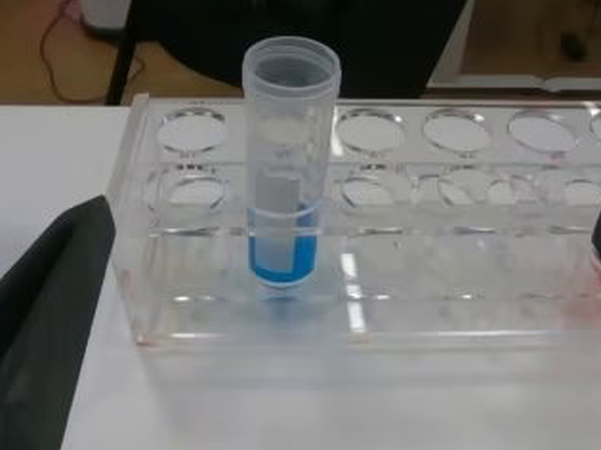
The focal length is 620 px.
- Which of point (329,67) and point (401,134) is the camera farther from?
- point (401,134)
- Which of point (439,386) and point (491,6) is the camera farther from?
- point (491,6)
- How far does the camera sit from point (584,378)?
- around 0.250 metres
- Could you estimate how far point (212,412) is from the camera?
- around 0.236 metres
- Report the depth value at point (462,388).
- around 0.246 metres
